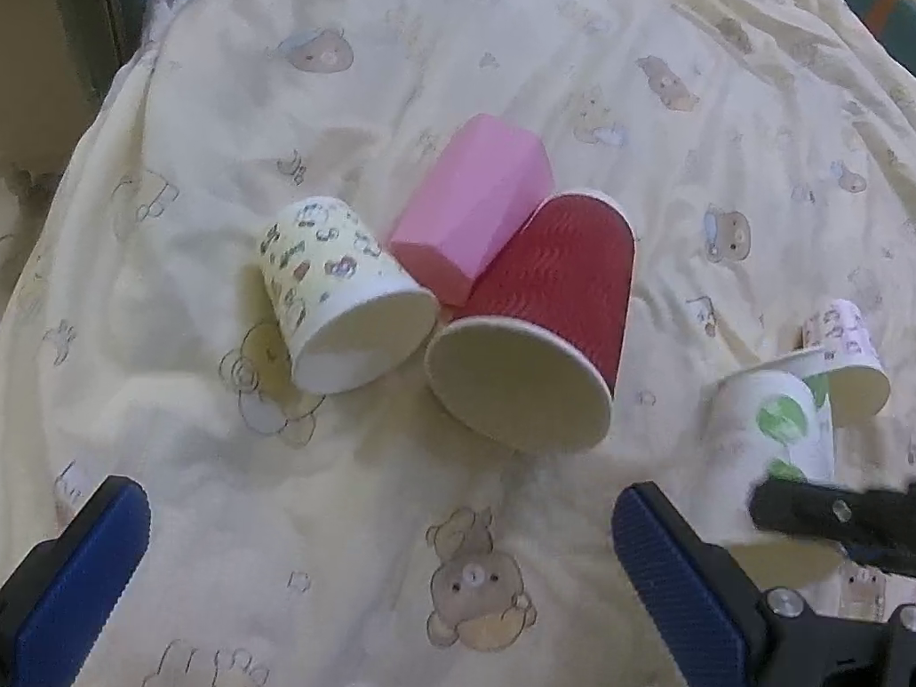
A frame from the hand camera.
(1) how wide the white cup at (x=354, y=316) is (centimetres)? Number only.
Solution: 5.7
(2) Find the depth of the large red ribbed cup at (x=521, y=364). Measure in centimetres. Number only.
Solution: 21.3
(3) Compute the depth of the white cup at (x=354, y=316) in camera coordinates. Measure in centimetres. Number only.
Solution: 21.5
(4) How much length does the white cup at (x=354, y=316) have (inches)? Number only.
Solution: 3.5
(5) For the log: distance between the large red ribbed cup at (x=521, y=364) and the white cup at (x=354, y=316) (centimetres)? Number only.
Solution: 6.9
